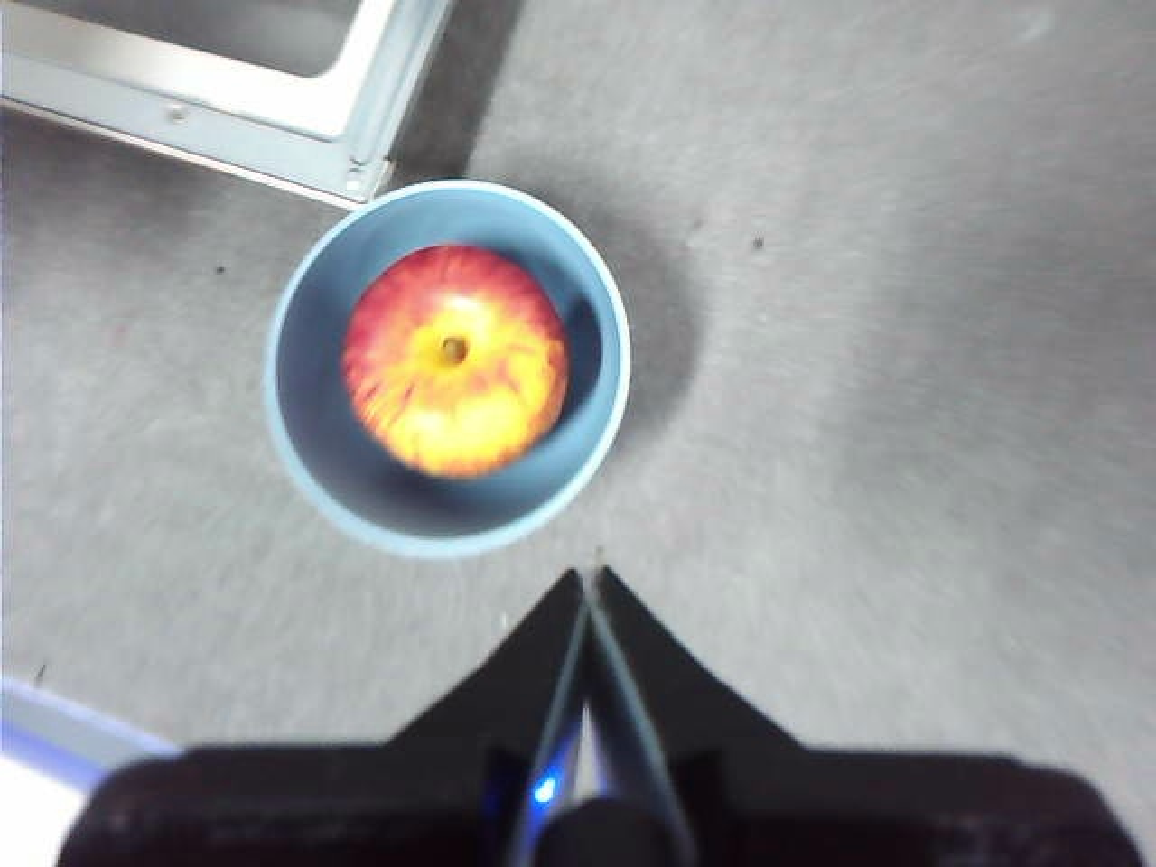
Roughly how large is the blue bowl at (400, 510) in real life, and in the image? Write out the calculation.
Physical span ≈ 12.4 cm
Edge pixels: (447, 181), (447, 555)
Span in the image = 555 − 181 = 374 px
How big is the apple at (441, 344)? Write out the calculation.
Physical span ≈ 7.4 cm
Edge pixels: (376, 279), (537, 440)
Span in the image = √((537 − 376)² + (440 − 279)²) = 228 px
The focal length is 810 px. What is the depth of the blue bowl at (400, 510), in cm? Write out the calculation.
Distance from the camera = focal length × physical span / span in the image = 810 × 12.4 / 374 = 26.9 cm
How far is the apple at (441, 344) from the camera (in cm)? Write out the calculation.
Distance from the camera = focal length × physical span / span in the image = 810 × 7.4 / 228 = 26.3 cm
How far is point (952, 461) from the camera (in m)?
0.294
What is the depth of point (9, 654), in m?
0.336
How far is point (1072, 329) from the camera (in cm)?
29.4
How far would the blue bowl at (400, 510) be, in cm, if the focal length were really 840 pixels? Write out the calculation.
Distance from the camera = focal length × physical span / span in the image = 840 × 12.4 / 374 = 27.9 cm
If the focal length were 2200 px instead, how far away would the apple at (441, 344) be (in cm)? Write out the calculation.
Distance from the camera = focal length × physical span / span in the image = 2200 × 7.4 / 228 = 71.4 cm
